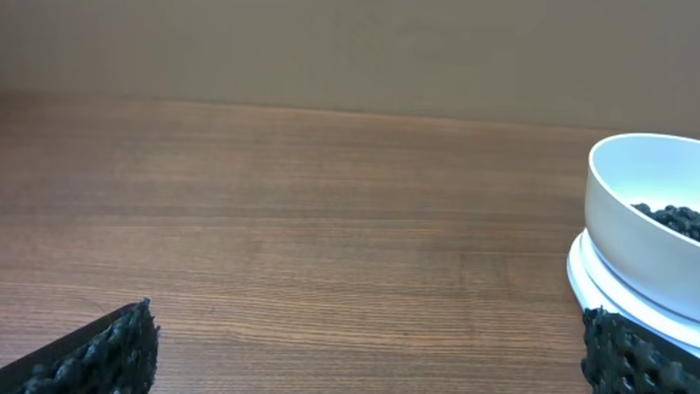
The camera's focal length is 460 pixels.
What's the sideways correction so the jaws line up with the bowl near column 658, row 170? Answer in a sentence.
Answer:
Laterally, the bowl lies away from the gripper tips by 22.6 cm right.
Determine if the end effector, advanced 10 cm along its pointing direction, would still be short of the bowl.
Answer:
yes
